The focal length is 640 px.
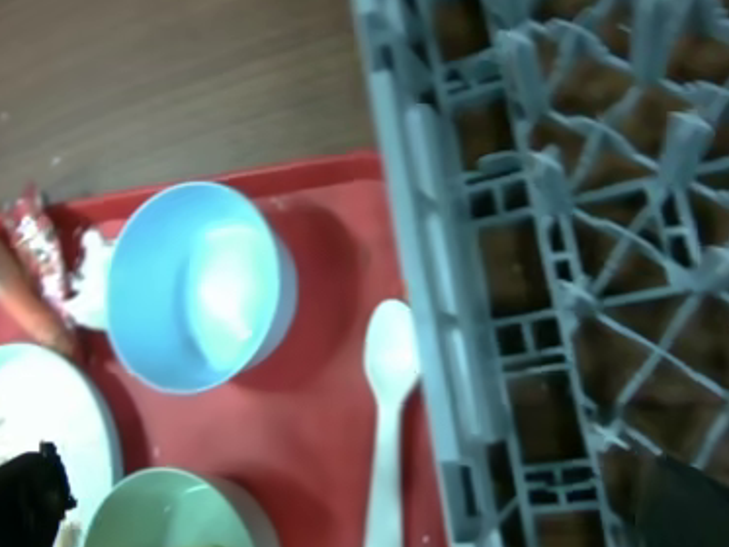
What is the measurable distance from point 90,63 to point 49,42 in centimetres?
5.4

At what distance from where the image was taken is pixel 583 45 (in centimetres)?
31.1

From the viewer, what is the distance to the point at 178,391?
1.125ft

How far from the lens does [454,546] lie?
23.0cm

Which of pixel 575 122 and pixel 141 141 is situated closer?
pixel 575 122

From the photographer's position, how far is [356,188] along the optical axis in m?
0.371

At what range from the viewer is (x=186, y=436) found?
0.393 m

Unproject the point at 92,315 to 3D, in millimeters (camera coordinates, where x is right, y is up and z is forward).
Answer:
(-167, -26, 385)

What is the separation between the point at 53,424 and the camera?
0.424 m

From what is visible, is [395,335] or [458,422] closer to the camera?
[458,422]

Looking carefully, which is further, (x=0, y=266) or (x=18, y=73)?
(x=18, y=73)

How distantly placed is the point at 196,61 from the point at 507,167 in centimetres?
23.7

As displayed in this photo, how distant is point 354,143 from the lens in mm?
379

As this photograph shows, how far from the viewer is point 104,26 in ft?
1.542

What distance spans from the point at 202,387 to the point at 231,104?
0.190 metres

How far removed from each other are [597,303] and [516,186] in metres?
0.071

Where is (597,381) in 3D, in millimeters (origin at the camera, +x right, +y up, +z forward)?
(111, -51, 306)
